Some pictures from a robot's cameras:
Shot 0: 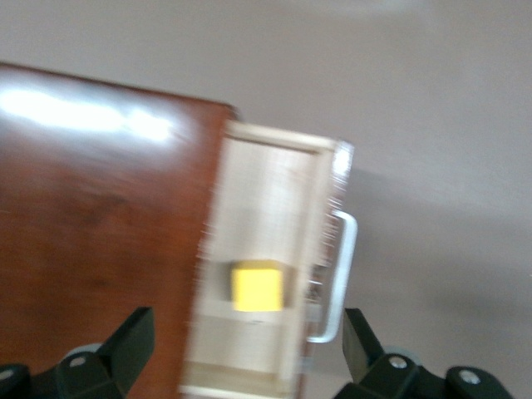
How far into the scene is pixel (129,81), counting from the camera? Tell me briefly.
Somewhere near 0.534 meters.
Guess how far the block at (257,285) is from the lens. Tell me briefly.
Its depth is about 0.378 meters.
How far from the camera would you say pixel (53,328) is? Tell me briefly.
About 0.338 meters.
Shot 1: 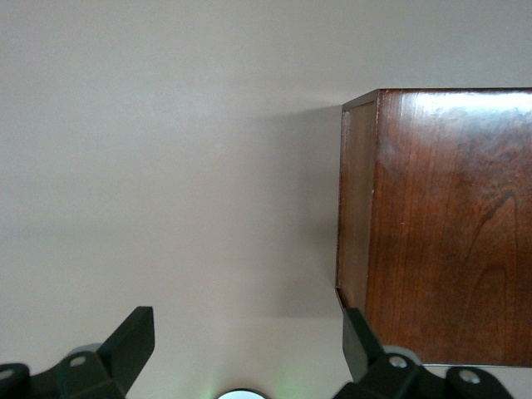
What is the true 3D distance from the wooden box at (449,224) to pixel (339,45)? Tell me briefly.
approx 0.345 meters
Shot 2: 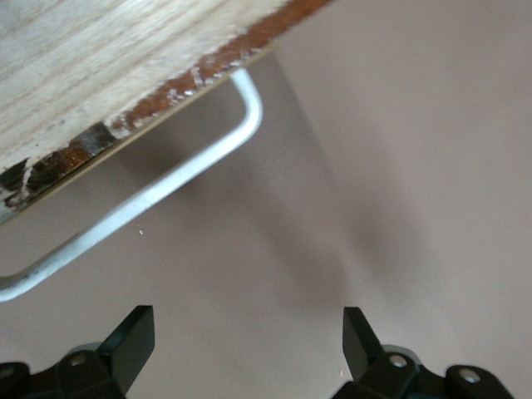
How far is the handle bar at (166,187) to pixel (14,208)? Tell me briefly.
Roughly 0.174 meters in a straight line.
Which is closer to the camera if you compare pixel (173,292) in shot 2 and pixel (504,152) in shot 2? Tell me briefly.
The nearer one is pixel (173,292) in shot 2.
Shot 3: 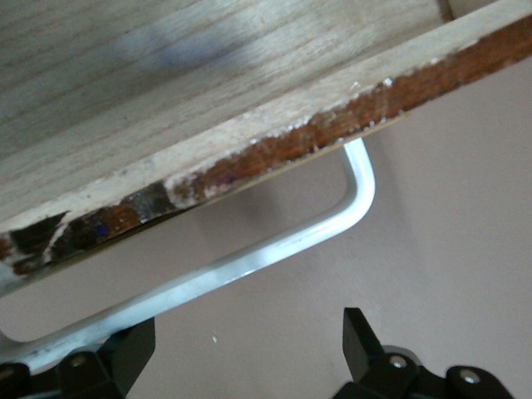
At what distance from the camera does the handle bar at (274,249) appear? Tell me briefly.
Maybe 0.127 meters.
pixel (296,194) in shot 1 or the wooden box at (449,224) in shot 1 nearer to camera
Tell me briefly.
The wooden box at (449,224) in shot 1 is nearer.
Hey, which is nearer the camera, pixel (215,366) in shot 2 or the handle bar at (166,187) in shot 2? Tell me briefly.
Pretty sure it's the handle bar at (166,187) in shot 2.
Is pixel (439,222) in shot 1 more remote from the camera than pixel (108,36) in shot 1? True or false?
false
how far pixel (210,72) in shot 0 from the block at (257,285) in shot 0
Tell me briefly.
Close to 0.357 meters.
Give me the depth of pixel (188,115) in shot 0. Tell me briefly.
The depth is 0.324 meters.
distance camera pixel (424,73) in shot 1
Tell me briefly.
0.541 meters, roughly.
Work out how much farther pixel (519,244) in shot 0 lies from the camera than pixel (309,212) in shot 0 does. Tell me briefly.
My estimate is 0.125 meters.
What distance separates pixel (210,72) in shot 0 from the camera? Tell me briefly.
0.531 meters from the camera.
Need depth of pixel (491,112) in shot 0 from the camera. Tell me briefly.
Estimated at 0.525 meters.
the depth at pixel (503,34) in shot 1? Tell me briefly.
Roughly 0.525 meters from the viewpoint.
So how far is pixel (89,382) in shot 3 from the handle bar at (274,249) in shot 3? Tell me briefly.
About 0.073 meters, straight-line.
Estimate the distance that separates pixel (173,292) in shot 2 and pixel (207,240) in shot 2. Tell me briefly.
Straight line: 0.065 meters.
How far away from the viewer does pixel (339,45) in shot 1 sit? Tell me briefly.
About 0.538 meters from the camera.
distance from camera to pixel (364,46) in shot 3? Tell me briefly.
Approximately 0.154 meters.
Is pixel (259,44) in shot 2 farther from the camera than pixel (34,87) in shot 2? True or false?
false
